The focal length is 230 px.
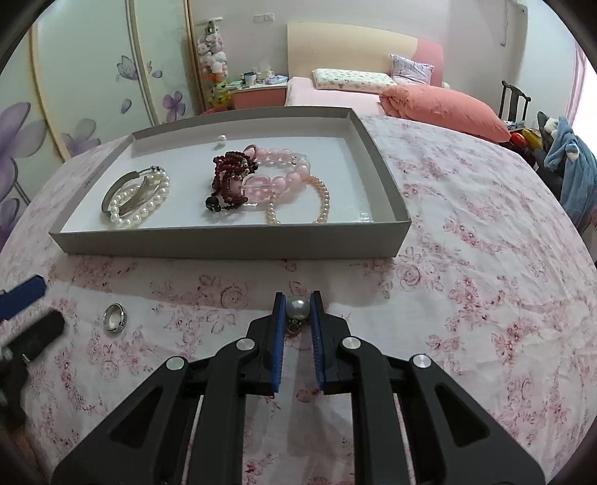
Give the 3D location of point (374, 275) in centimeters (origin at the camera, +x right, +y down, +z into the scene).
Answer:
(4.9, 2.1, 14.0)

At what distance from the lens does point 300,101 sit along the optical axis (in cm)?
123.4

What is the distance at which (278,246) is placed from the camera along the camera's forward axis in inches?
5.28

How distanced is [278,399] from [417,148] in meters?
0.304

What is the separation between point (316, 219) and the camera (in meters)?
0.170

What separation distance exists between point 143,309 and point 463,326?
0.688 ft

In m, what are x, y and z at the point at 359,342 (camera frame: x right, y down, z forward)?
(0.022, 0.036, 0.076)

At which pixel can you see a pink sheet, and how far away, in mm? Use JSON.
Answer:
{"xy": [335, 95], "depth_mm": 1316}

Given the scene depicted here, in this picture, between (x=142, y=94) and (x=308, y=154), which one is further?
(x=142, y=94)

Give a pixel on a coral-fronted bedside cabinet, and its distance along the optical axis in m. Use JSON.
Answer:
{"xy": [258, 96], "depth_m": 1.595}

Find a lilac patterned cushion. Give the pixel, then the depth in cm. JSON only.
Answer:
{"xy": [410, 70], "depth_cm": 141.8}

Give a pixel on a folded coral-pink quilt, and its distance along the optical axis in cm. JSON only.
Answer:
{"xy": [443, 108], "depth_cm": 80.5}

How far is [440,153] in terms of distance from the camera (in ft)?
0.822

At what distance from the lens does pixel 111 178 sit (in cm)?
22.6

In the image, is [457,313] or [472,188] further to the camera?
[472,188]

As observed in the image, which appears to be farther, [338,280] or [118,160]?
[118,160]

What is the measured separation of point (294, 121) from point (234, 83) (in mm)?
1906

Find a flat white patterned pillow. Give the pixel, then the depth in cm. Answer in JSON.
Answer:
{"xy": [353, 79], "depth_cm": 138.2}

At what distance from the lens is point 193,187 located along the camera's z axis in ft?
0.661

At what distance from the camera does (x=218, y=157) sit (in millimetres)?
201

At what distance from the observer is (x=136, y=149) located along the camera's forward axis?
26.7cm

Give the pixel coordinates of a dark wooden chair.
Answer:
(514, 99)

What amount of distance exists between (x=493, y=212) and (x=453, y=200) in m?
0.057
